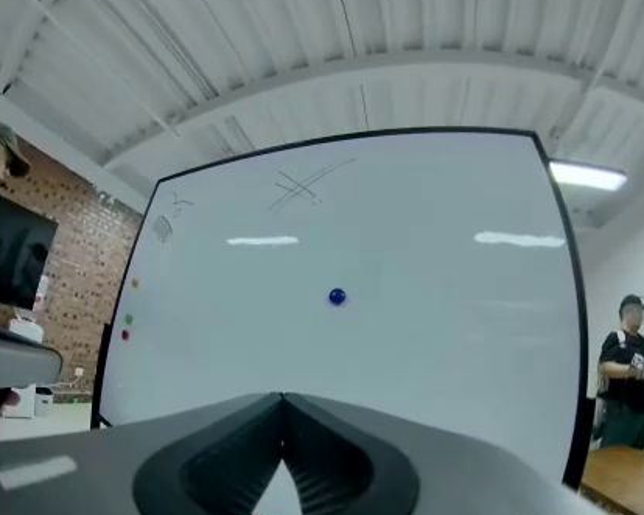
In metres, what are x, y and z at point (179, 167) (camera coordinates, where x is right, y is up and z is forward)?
(-1.516, 1.015, 2.200)

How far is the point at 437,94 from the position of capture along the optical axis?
1.594m

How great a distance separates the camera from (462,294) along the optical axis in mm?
382

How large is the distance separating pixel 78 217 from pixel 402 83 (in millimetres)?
3304

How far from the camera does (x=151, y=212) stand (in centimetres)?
71.1

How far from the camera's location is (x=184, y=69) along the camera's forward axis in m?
1.349

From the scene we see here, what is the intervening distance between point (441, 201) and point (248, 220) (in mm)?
437

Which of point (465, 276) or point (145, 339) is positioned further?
point (145, 339)

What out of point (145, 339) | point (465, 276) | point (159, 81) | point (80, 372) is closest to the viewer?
point (465, 276)

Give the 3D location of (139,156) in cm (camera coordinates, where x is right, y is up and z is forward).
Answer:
(-190.5, 112.9, 196.8)

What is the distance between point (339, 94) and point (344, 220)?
167.9 cm

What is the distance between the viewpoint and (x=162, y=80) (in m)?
1.386

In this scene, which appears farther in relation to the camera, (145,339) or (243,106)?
(243,106)

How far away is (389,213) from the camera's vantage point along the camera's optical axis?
1.554 feet

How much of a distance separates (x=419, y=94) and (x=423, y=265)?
6.058 ft

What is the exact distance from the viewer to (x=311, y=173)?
56.8 cm

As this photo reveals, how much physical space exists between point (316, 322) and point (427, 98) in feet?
6.655

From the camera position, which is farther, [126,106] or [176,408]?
[126,106]

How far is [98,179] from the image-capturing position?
1916mm

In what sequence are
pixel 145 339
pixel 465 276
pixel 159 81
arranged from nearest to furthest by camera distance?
pixel 465 276
pixel 145 339
pixel 159 81

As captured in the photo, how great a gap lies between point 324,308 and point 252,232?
256 mm

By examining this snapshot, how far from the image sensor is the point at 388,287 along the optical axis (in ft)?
1.377

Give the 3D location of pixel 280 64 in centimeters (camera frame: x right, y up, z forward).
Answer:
(-24.9, 139.1, 142.2)
